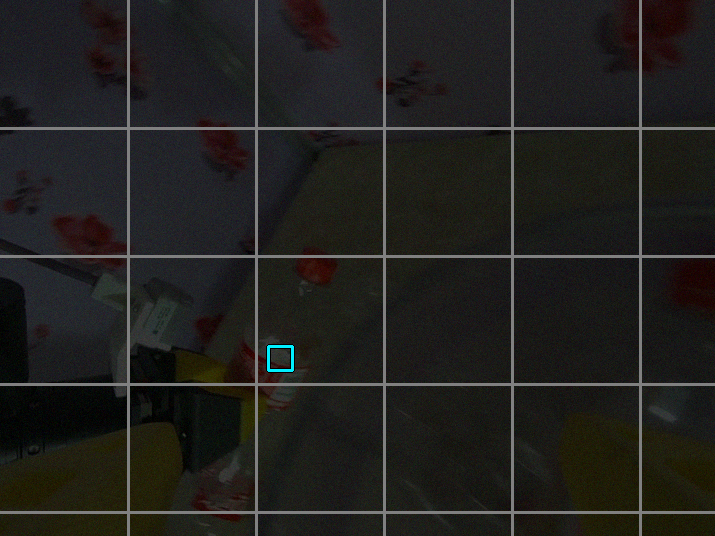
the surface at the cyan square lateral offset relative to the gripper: Left: 6.2 cm
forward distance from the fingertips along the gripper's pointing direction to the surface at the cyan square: 19.9 cm
